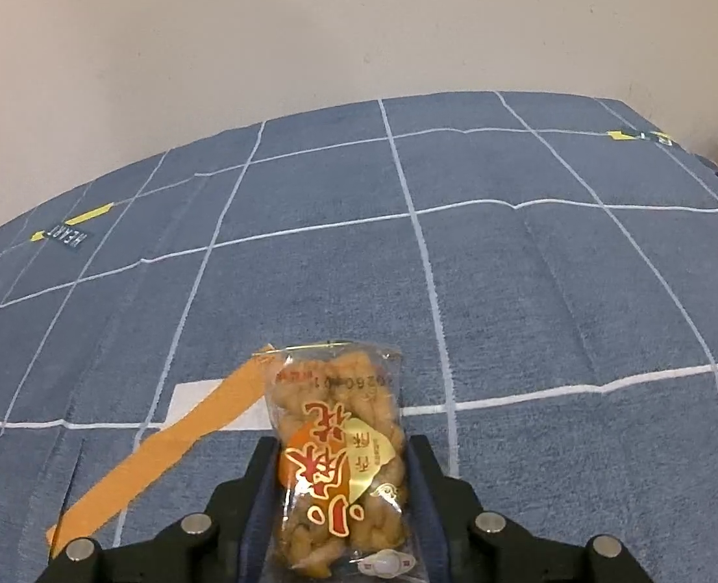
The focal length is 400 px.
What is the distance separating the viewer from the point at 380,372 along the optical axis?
0.427 feet

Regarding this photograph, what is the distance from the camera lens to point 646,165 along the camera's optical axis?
249 mm

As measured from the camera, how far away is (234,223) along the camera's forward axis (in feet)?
0.833

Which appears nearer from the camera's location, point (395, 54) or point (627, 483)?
point (627, 483)

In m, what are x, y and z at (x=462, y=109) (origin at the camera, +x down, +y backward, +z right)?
(-0.179, -0.352, 0.101)

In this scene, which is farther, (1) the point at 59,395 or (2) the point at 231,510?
(1) the point at 59,395

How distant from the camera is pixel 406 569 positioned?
8.6cm

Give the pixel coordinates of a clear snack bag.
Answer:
(343,478)

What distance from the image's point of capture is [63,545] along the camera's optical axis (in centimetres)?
10.4

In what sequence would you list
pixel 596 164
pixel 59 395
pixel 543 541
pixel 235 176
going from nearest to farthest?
pixel 543 541, pixel 59 395, pixel 596 164, pixel 235 176

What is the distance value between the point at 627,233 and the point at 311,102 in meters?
0.337

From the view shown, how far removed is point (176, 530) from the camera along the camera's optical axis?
0.065 metres

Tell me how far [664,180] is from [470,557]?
30.5 cm

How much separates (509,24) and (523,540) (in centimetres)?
45.0

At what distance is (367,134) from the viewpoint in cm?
33.1

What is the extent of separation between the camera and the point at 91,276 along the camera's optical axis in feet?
0.820

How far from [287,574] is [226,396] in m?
0.081

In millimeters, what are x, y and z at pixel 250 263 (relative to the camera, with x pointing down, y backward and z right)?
(-16, -216, -60)
